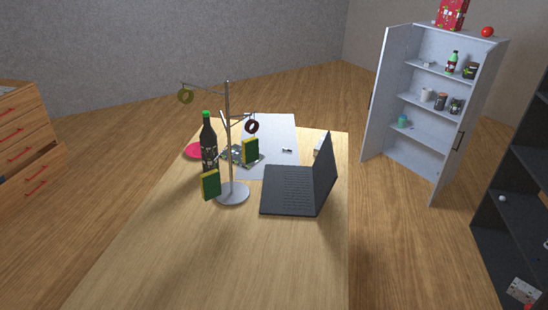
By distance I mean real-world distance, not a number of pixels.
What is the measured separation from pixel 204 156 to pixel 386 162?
1809mm

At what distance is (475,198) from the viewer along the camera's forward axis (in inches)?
95.01

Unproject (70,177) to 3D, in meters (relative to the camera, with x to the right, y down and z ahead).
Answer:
(-1.523, 0.167, 2.484)

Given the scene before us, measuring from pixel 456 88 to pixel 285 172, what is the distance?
1.581 meters

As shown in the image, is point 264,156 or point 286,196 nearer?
point 286,196

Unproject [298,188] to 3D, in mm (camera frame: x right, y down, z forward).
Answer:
(107, 143, 1427)

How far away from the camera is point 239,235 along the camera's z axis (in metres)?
1.213

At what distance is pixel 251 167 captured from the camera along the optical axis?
61.57 inches

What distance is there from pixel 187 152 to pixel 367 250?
1.193m

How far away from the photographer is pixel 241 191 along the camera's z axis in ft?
4.587

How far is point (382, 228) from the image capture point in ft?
7.018

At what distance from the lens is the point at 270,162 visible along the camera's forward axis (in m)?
1.606

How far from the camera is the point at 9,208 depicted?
6.887ft

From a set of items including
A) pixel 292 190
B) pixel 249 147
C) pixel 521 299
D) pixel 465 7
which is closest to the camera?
pixel 249 147

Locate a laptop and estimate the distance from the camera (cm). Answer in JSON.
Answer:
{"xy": [299, 185], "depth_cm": 144.2}

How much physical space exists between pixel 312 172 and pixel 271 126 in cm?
49.0

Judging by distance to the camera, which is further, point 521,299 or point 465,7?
point 465,7

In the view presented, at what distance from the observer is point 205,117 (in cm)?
136.7

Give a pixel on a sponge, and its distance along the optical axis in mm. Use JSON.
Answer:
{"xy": [210, 185], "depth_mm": 1156}
